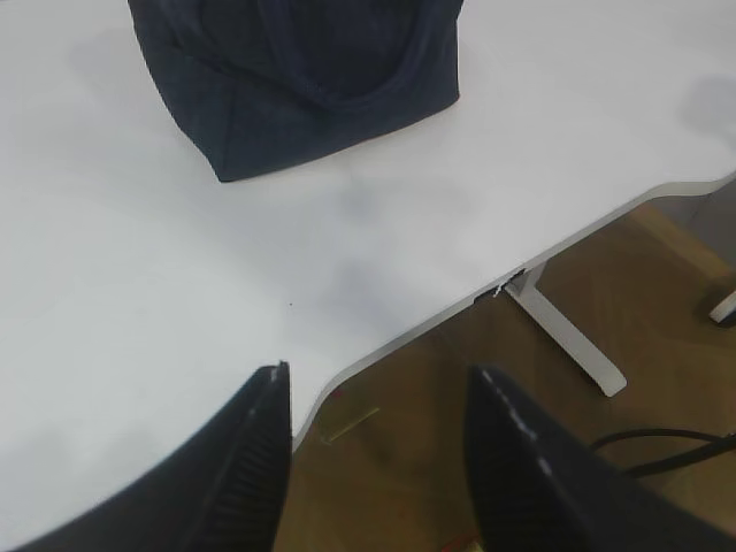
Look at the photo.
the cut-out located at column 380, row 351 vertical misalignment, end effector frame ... down 9.2 cm
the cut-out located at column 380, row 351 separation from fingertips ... 20.0 cm
